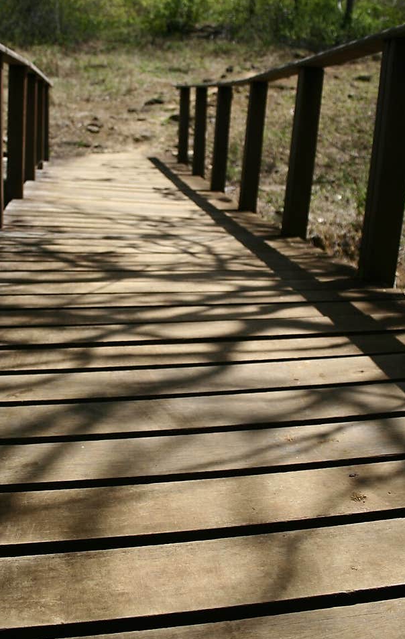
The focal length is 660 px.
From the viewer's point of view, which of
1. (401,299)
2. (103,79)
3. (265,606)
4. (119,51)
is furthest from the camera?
(119,51)

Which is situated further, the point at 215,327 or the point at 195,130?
the point at 195,130

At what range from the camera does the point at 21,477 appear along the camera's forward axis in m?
1.43

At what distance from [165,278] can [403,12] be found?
16602 mm

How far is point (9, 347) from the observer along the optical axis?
2103mm

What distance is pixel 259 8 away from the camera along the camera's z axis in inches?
687

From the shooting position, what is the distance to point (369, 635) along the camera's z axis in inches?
43.9

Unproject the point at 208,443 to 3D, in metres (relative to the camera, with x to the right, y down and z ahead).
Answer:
(0.01, 0.30, 1.63)

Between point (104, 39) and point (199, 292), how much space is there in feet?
54.5

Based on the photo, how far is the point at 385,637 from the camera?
111cm

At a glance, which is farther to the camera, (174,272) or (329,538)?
(174,272)

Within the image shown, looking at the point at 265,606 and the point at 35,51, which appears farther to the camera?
the point at 35,51

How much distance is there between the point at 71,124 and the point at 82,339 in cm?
867

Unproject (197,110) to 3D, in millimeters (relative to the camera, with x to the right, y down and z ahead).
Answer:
(-53, -2157, 6742)

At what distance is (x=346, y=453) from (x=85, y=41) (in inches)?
694

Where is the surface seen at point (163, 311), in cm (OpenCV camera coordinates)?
(-15, -3, 254)

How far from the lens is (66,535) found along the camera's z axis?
127 cm

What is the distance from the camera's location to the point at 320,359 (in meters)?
2.19

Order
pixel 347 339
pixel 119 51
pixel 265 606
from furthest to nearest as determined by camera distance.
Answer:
pixel 119 51, pixel 347 339, pixel 265 606

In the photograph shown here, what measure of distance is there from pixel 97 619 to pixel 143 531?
0.75 ft

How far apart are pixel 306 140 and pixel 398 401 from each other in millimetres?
2181

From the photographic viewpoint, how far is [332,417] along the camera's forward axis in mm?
1808

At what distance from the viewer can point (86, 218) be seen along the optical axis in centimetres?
430
